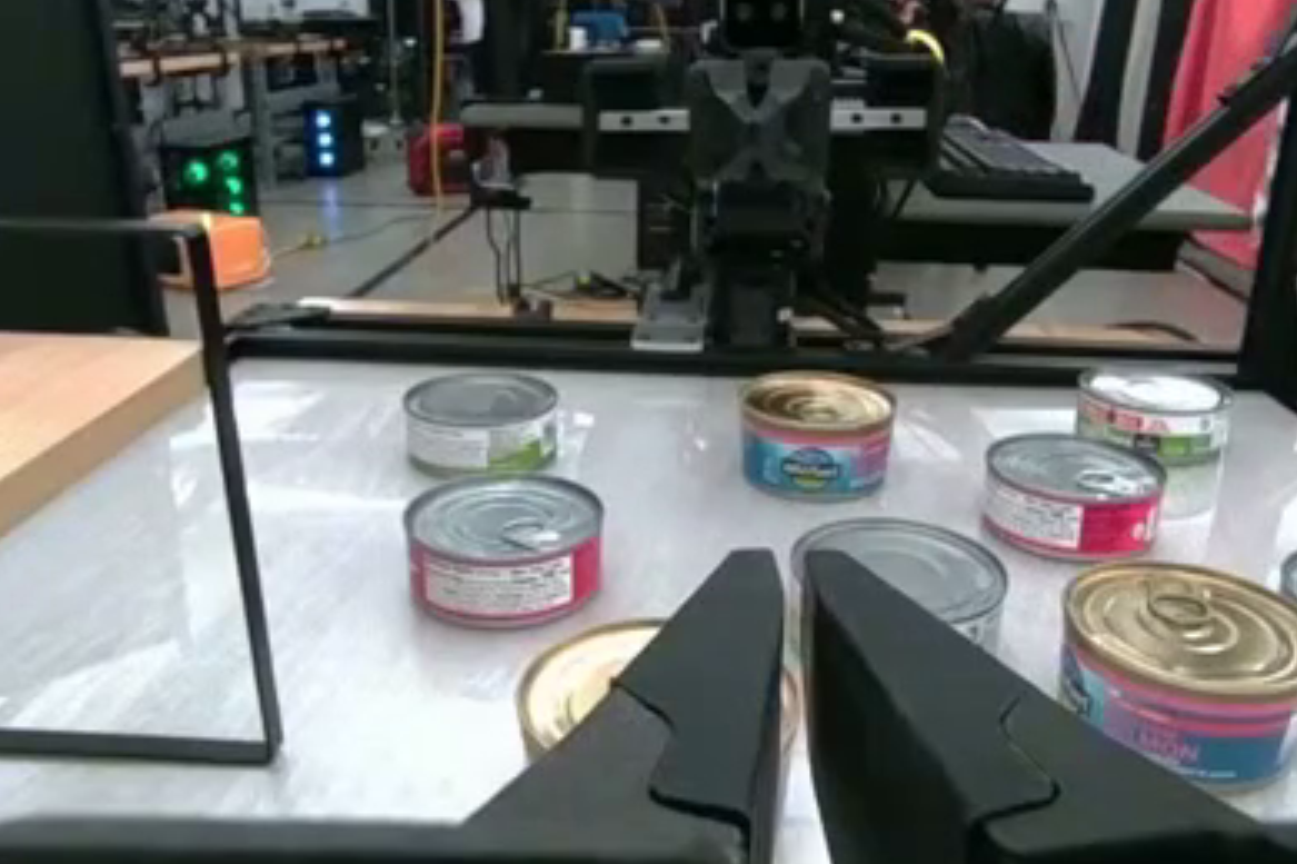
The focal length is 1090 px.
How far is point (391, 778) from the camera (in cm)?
35.5
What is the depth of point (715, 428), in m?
0.657
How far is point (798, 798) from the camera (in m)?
0.349
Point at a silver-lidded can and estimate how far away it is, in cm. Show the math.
Position in the image: (481, 415)
Edge pixels: (409, 426), (555, 418)
Apparent span = √((555 − 409)² + (426 − 418)²) = 146 px
Actual span ≈ 7.8 cm
Depth = focal length × actual span / apparent span = 1090 × 7.8 / 146 = 58.2 cm
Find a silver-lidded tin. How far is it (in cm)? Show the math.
Position in the image: (925, 562)
Edge pixels: (802, 540), (1000, 599)
Apparent span = √((1000 − 802)² + (599 − 540)²) = 207 px
Actual span ≈ 8.4 cm
Depth = focal length × actual span / apparent span = 1090 × 8.4 / 207 = 44.2 cm
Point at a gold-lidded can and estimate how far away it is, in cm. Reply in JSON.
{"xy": [568, 672], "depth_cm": 34.0}
